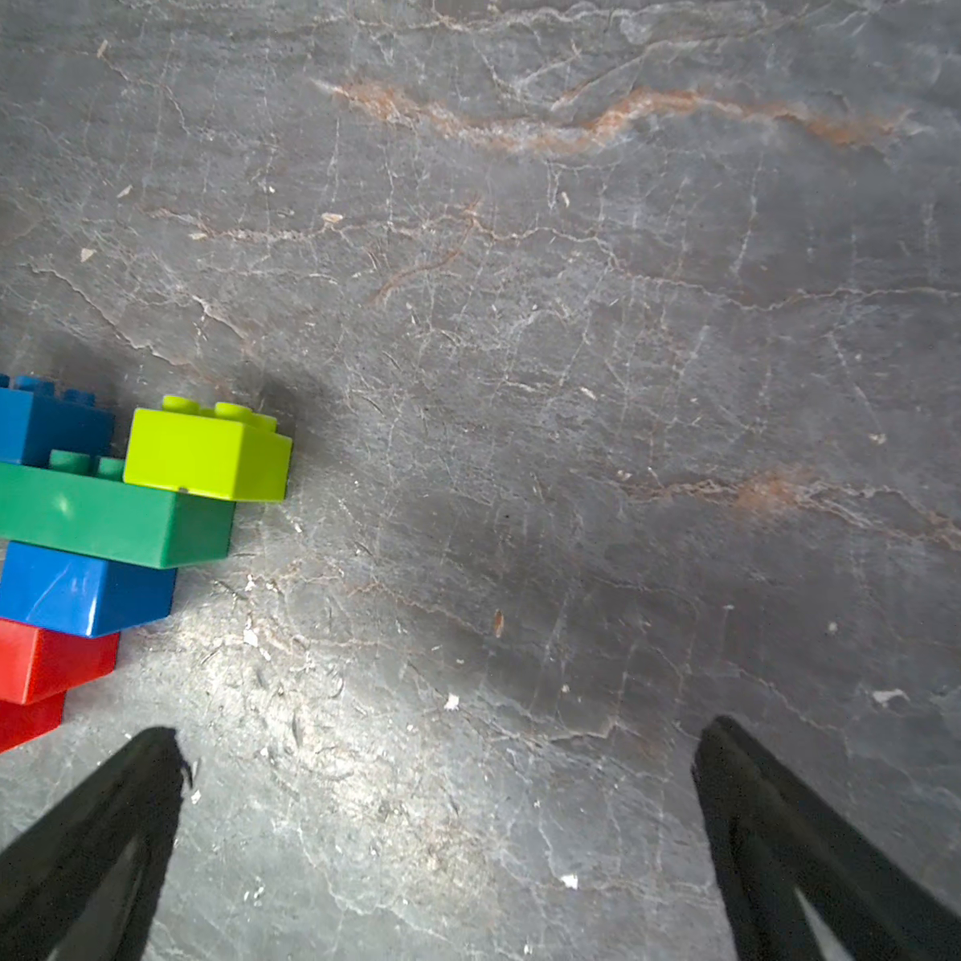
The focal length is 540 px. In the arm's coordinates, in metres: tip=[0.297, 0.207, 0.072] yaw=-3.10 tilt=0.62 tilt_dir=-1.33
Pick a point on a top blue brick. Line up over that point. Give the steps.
Top blue brick: pixel (3, 423)
Where the gripper would land: (466, 686)
Error right in the image ≈ -0.128 m
Error up in the image ≈ 0.068 m
Image right, in the arm's axes = (cos(yaw), sin(yaw)) = (cos(-3.10), sin(-3.10)) = (-0.999, -0.042)
Image up, in the arm's axes = (-sin(yaw), cos(yaw)) = (0.042, -0.999)
Move = error right · image right + error up · image up = -0.128 · (-0.999, -0.042) + 0.068 · (0.042, -0.999) = (0.131, -0.063) m
New position = tip + move = (0.297, 0.207) + (0.131, -0.063) = (0.428, 0.144) m
Length of the move = √(0.131² + (-0.063)²) = 0.145 m
Already lined up (within 0.02 m)? 0.145 ≥ 0.02, so no
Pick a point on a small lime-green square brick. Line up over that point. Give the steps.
Small lime-green square brick: pixel (217, 453)
Where the gripper would land: (466, 686)
Error right in the image ≈ -0.064 m
Error up in the image ≈ 0.060 m
Image right, in the arm's axes = (cos(yaw), sin(yaw)) = (cos(-3.10), sin(-3.10)) = (-0.999, -0.042)
Image up, in the arm's axes = (-sin(yaw), cos(yaw)) = (0.042, -0.999)
Move = error right · image right + error up · image up = -0.064 · (-0.999, -0.042) + 0.060 · (0.042, -0.999) = (0.066, -0.057) m
New position = tip + move = (0.297, 0.207) + (0.066, -0.057) = (0.363, 0.150) m
Length of the move = √(0.066² + (-0.057)²) = 0.087 m
Already lined up (within 0.02 m)? 0.087 ≥ 0.02, so no
